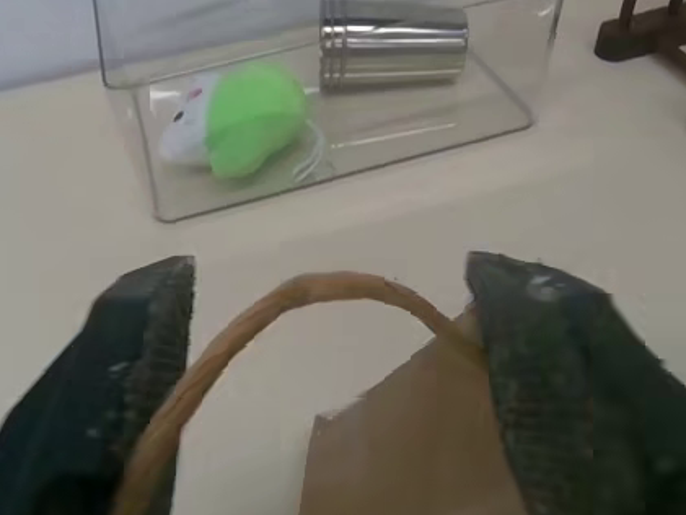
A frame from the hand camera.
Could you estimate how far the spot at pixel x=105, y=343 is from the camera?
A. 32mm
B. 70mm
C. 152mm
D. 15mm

B.

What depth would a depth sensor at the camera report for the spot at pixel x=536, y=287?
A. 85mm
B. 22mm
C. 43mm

A.

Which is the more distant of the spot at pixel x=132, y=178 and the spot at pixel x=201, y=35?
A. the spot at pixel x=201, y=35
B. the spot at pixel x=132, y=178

A.

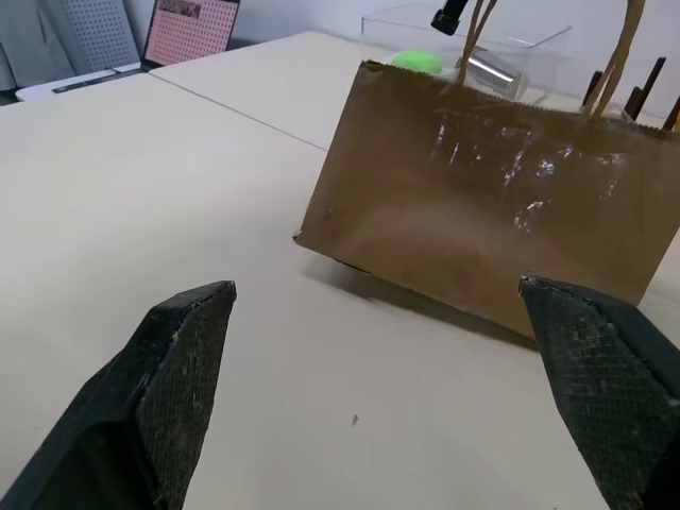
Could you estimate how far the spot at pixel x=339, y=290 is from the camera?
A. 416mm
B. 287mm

B.

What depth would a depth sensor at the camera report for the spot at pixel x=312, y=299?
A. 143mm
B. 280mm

B.

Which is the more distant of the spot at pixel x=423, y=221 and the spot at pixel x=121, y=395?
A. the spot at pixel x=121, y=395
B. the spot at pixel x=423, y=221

B.

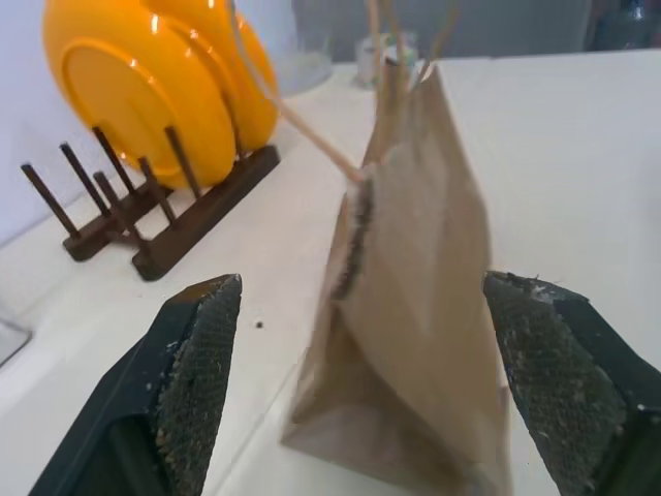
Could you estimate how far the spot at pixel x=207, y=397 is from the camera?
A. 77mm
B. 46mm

A.

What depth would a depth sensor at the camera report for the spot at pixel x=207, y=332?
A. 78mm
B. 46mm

A.

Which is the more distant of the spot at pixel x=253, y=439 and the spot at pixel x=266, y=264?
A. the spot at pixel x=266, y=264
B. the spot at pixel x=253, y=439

A.

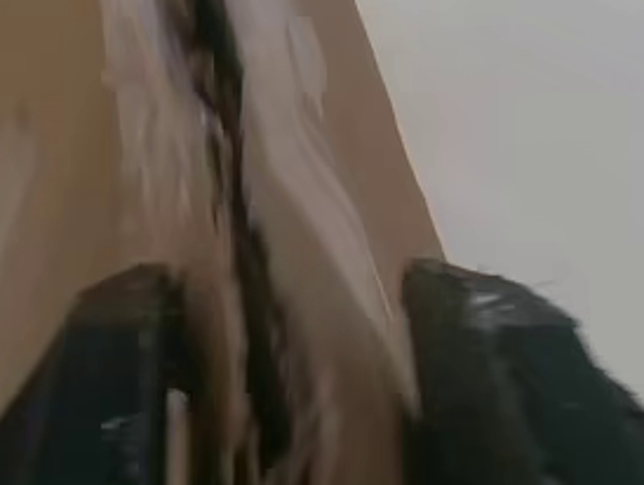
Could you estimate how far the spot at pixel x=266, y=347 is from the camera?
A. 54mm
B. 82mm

B.

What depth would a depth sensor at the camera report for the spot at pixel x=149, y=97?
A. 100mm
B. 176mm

A.

